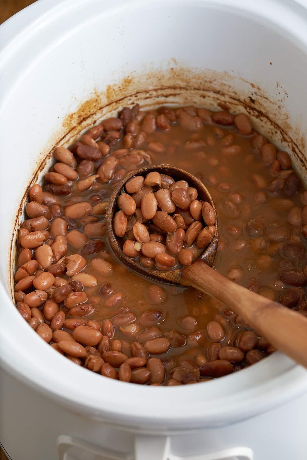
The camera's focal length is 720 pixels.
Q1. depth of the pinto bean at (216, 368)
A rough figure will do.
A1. 37 cm

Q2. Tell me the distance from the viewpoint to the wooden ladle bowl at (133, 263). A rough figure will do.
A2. 41 cm

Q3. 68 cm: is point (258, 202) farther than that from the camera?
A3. no

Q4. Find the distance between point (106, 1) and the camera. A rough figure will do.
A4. 43 cm

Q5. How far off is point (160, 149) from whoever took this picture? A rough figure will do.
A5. 46 cm

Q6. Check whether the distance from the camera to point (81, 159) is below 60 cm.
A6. yes

